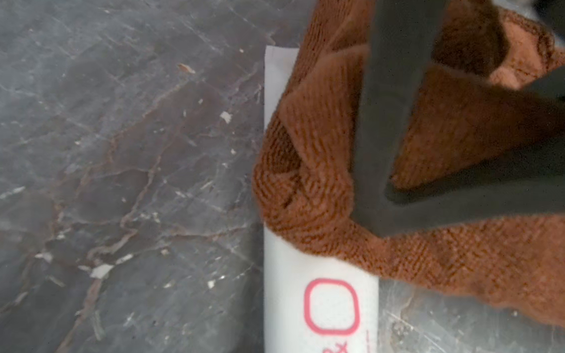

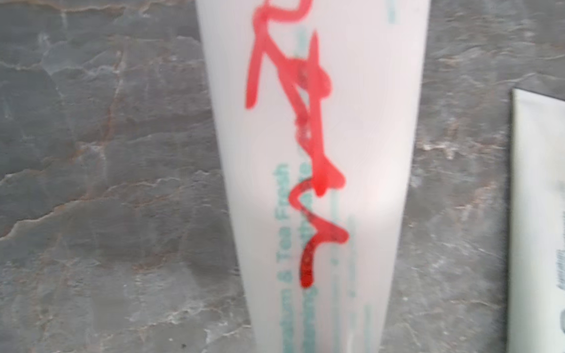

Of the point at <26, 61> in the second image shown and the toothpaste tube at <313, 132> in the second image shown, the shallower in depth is the toothpaste tube at <313, 132> in the second image shown.
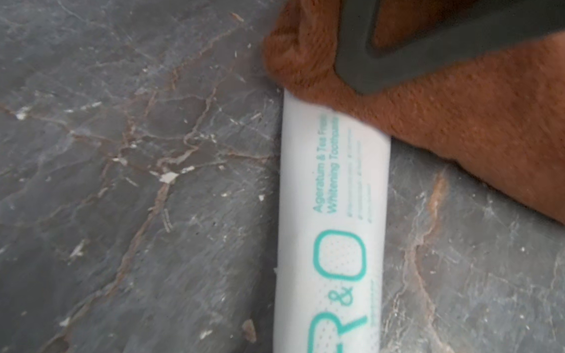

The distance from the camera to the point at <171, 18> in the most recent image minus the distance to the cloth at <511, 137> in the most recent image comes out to 4 centimetres.
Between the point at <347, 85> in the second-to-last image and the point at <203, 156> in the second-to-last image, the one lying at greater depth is the point at <203, 156> in the second-to-last image.
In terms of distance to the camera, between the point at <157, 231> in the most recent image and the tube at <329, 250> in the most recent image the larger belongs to the point at <157, 231> in the most recent image.
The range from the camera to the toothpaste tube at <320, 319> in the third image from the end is 8 centimetres.
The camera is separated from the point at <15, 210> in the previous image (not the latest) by 16 centimetres.
